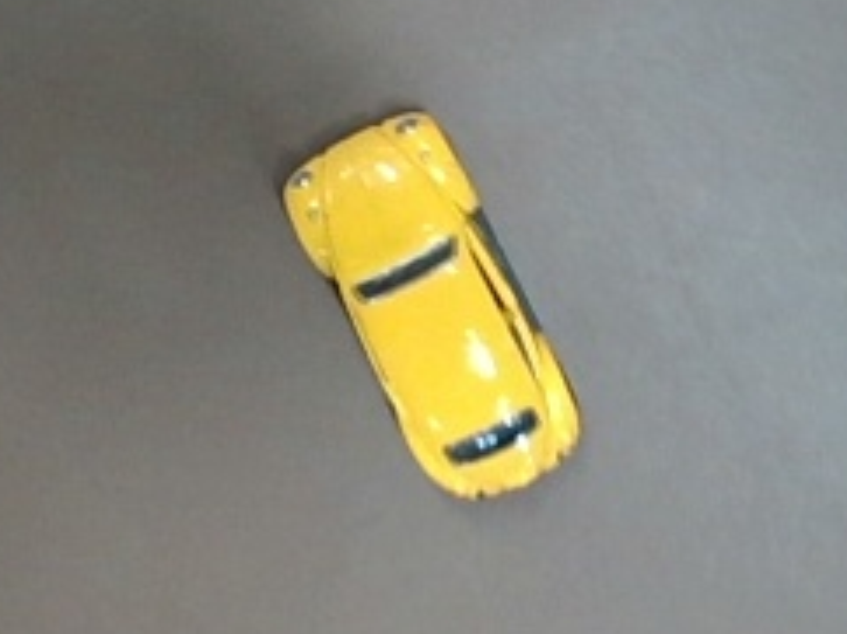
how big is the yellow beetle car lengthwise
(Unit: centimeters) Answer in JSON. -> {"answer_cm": 9.9}
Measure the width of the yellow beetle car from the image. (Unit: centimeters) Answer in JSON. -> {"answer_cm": 4.2}
